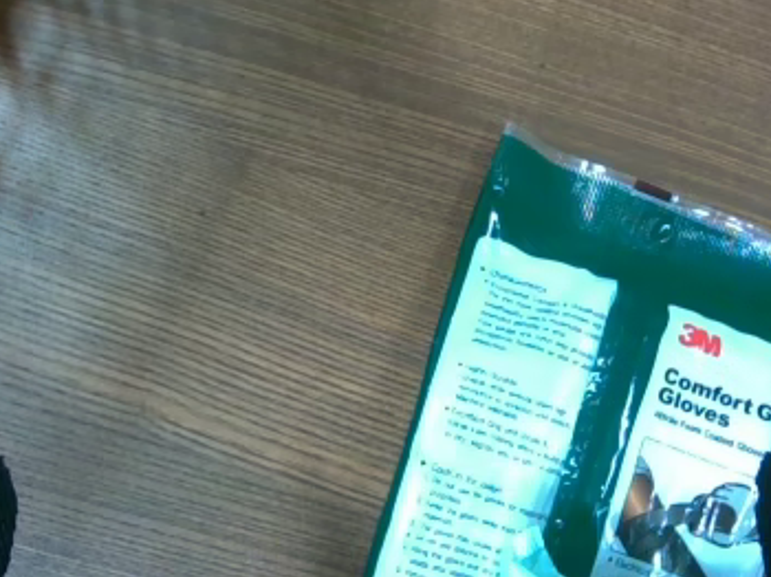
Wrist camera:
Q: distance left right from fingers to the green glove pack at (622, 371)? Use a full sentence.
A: The left/right displacement of the green glove pack at (622, 371) relative to the tool tip is 7.9 cm right.
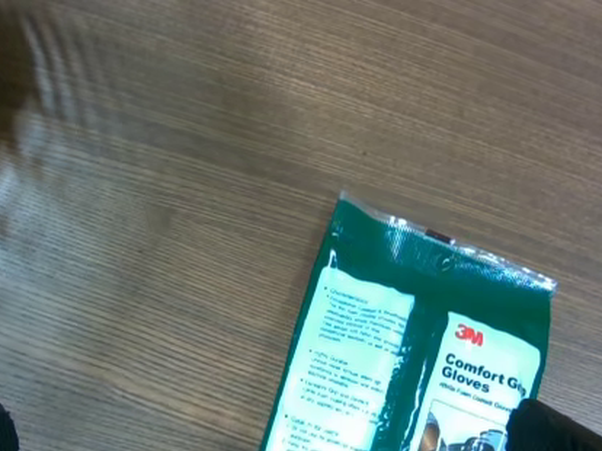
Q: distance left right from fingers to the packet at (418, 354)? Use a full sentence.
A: The left/right displacement of the packet at (418, 354) relative to the tool tip is 7.9 cm right.
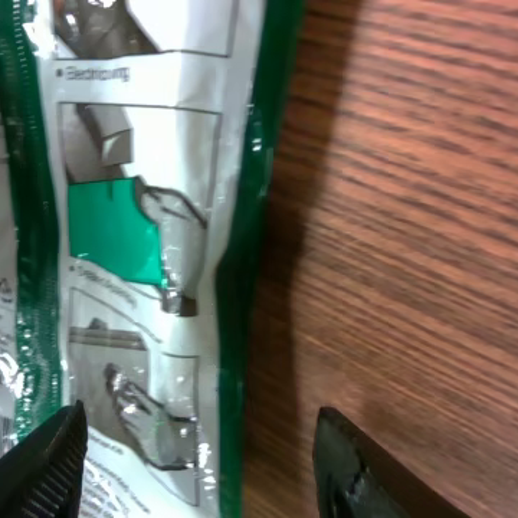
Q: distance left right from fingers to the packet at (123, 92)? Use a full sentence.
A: The left/right displacement of the packet at (123, 92) relative to the tool tip is 1.5 cm left.
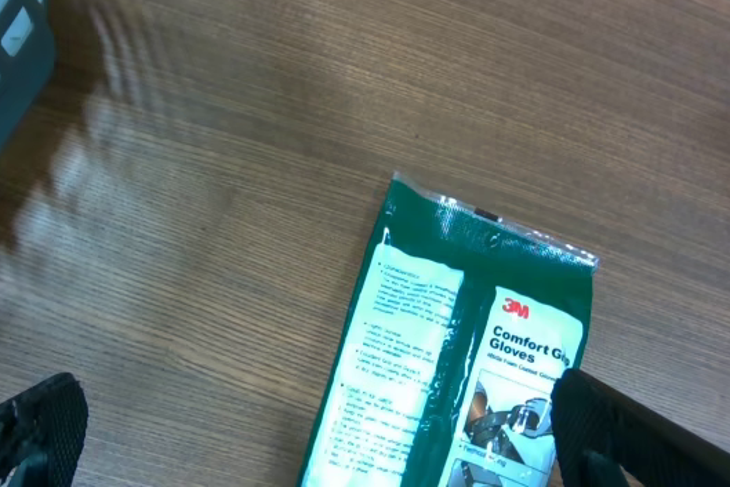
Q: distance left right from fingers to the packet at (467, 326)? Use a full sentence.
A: The left/right displacement of the packet at (467, 326) relative to the tool tip is 7.9 cm right.
